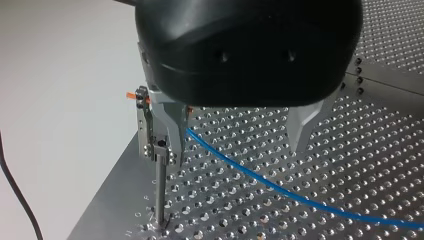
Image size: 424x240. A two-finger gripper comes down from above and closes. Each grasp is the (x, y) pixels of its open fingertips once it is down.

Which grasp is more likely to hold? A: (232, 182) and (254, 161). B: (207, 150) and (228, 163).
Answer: A

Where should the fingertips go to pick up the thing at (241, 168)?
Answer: [[221, 171], [234, 156]]

